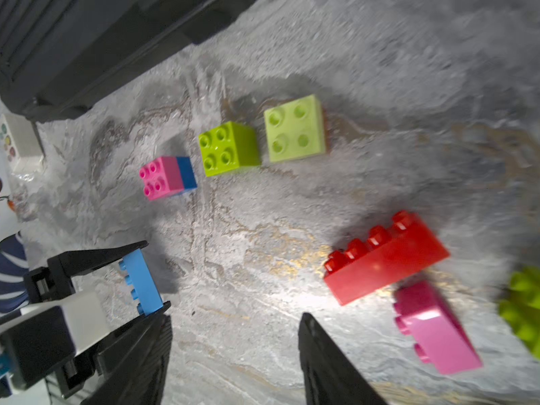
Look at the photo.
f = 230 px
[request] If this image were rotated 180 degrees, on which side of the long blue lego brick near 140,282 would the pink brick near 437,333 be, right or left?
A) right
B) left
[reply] B
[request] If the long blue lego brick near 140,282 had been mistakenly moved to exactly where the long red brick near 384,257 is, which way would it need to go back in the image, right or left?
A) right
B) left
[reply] B
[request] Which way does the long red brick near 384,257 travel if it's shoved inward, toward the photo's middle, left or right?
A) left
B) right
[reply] A
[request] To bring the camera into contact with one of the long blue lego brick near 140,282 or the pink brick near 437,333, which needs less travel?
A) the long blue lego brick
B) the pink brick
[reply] B
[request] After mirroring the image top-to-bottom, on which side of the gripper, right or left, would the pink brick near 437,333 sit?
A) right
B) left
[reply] A
